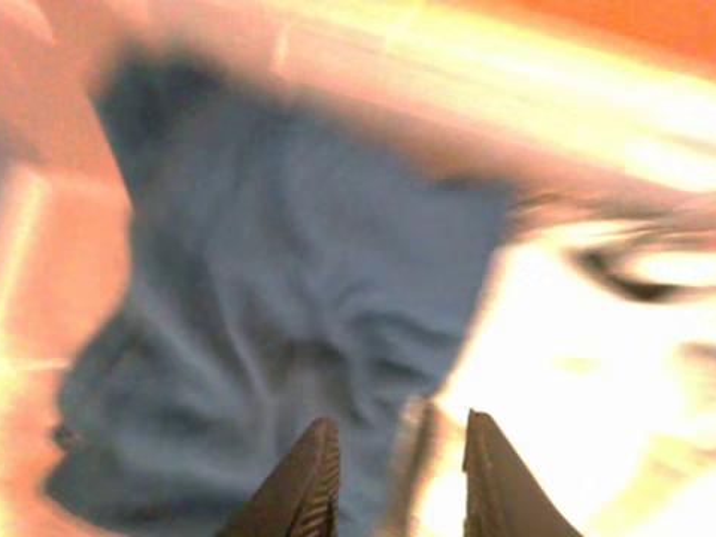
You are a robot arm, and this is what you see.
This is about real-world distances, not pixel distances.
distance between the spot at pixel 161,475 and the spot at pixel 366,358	12.0 cm
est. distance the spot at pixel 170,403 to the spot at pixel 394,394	11.4 cm
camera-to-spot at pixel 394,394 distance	23.8 cm
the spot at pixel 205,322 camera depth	24.6 cm
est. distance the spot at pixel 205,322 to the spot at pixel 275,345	3.7 cm
